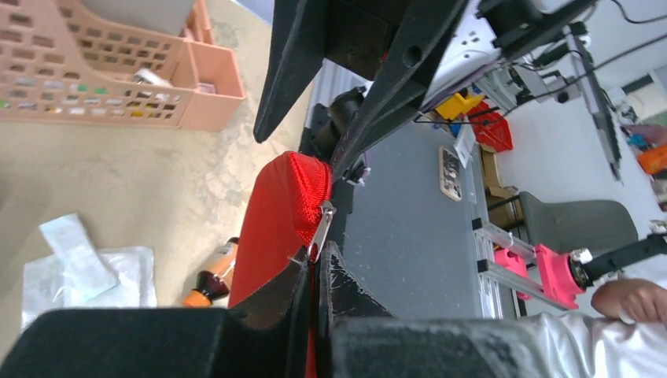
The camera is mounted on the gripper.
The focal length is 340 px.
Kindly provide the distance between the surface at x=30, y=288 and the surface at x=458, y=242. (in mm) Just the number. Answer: 754
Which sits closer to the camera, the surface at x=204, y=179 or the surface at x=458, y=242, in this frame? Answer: surface at x=204, y=179
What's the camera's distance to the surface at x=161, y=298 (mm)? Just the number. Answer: 387
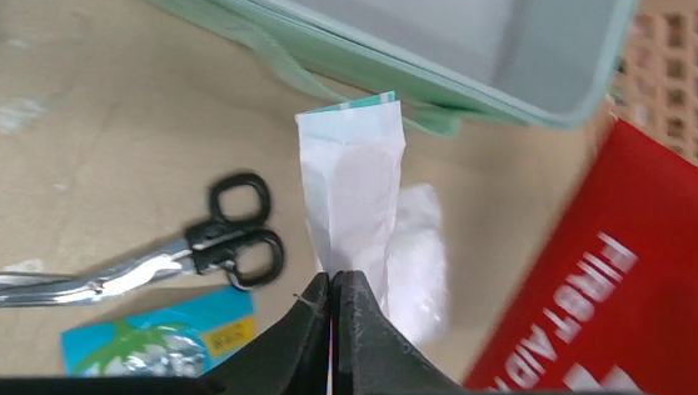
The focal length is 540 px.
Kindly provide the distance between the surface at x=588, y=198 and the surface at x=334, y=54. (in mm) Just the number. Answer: 120
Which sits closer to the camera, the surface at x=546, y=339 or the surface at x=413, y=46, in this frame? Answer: surface at x=546, y=339
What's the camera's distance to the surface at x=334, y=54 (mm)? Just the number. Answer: 215
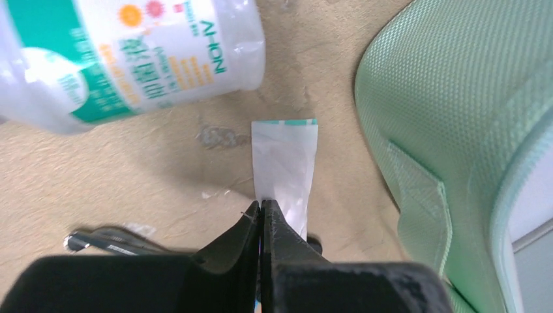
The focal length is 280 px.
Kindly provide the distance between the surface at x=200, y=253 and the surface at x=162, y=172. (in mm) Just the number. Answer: 66
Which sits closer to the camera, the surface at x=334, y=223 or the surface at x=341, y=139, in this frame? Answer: surface at x=341, y=139
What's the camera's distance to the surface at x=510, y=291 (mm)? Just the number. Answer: 102
